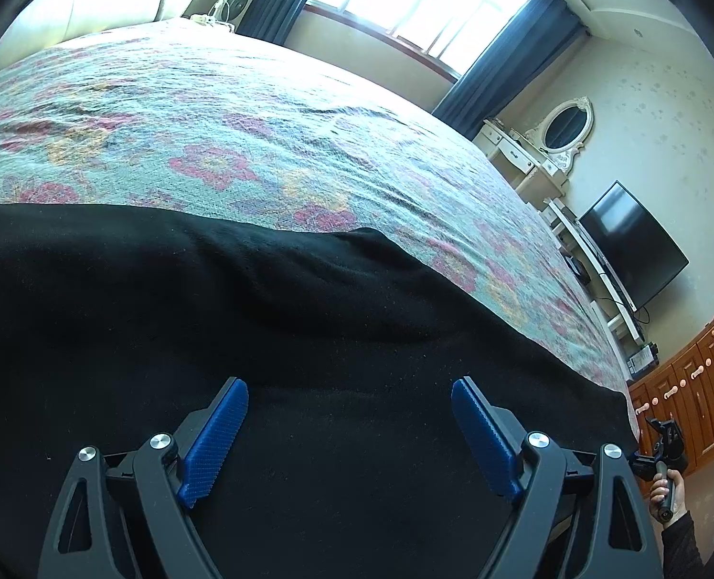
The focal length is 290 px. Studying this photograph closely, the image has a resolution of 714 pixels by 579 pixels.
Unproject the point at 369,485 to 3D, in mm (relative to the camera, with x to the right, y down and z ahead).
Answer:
(6, 87, 108)

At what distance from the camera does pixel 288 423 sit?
0.112 metres

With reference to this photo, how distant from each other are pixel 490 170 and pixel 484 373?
121.8cm

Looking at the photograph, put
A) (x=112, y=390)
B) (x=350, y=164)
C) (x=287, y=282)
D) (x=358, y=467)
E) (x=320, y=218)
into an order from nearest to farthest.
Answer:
(x=112, y=390) → (x=358, y=467) → (x=287, y=282) → (x=320, y=218) → (x=350, y=164)

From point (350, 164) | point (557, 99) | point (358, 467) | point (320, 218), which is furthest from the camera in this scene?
point (557, 99)

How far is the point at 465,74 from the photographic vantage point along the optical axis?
2334mm

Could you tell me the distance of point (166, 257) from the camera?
0.344 feet

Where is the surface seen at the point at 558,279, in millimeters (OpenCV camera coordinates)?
(491, -29, 587)

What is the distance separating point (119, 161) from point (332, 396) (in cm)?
24.0

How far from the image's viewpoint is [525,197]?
6.799 feet

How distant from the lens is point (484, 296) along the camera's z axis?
0.305 m

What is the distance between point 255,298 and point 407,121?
0.900 m

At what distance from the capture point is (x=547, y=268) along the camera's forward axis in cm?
58.1

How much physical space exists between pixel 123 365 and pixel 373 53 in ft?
10.888

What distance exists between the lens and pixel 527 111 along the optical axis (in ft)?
8.278

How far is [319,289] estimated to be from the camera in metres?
0.151

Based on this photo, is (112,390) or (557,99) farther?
(557,99)

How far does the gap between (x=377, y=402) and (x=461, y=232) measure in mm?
318

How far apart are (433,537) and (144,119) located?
0.413 m

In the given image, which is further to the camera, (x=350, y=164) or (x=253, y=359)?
(x=350, y=164)

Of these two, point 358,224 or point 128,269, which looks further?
point 358,224

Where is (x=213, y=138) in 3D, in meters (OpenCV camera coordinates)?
(-0.143, -0.155, 0.240)

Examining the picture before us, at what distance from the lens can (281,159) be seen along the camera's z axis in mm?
271
